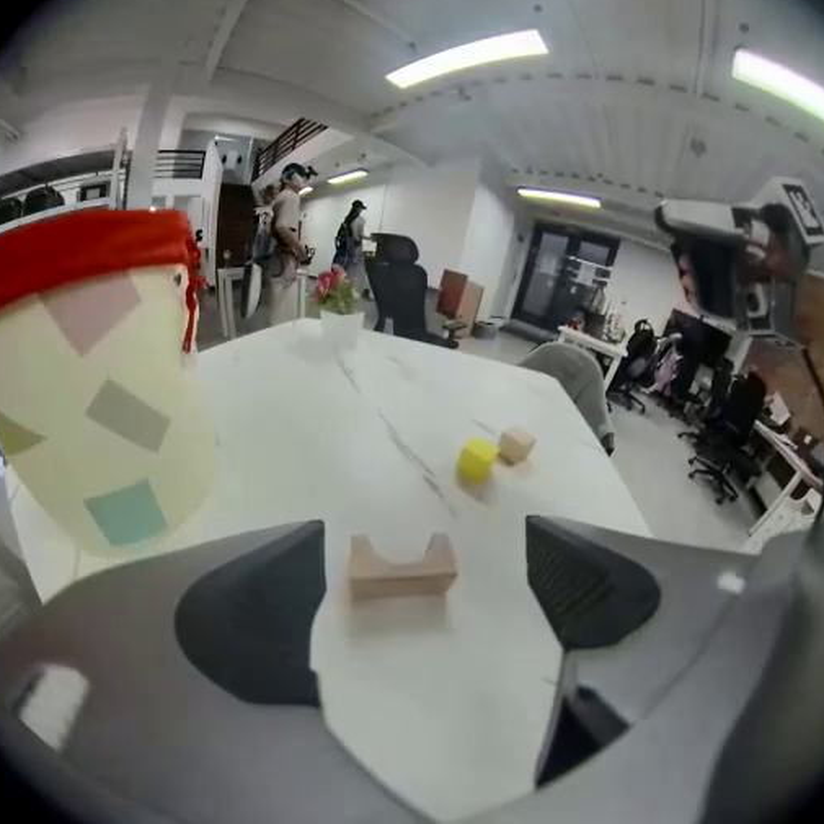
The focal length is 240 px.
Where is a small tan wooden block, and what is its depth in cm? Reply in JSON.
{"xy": [374, 576], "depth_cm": 11.7}
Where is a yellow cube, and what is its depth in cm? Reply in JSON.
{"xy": [478, 454], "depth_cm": 22.8}
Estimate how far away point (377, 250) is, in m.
1.29
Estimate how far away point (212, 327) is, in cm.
237.8
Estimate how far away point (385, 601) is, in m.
0.13
